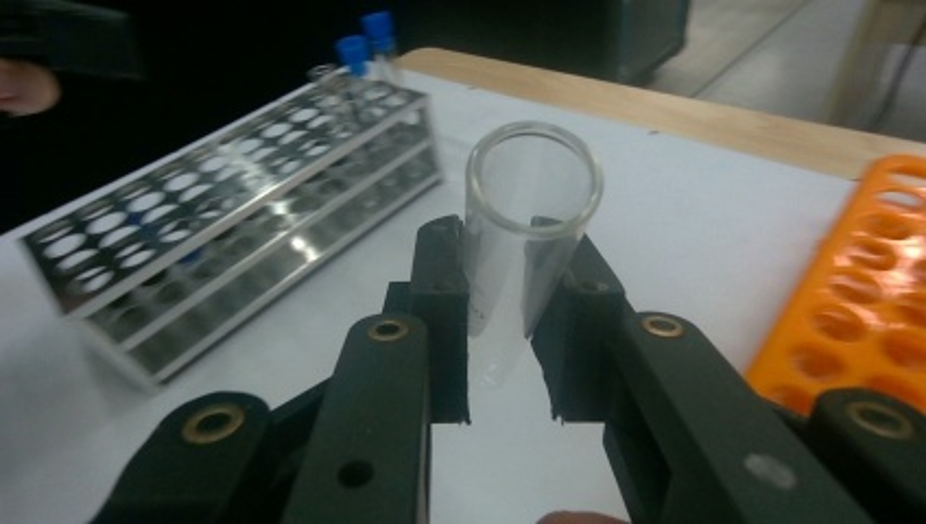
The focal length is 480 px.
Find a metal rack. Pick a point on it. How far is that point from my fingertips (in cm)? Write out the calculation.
Where the fingertips would meet: pixel (499, 298), depth ≈ 11.2 cm
Metal rack: pixel (239, 206), depth ≈ 26.6 cm
Ahead = object depth - fingertip depth = 26.6 - 11.2 = 15.4 cm
Right of the fingertips ≈ -13.4 cm
Down from the fingertips ≈ -4.0 cm
Distance = √(ahead² + right² + down²) = √(15.4² + (-13.4)² + (-4.0)²) = 20.8 cm
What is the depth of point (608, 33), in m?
1.416
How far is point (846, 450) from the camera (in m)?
0.057
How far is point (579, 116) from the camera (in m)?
0.418
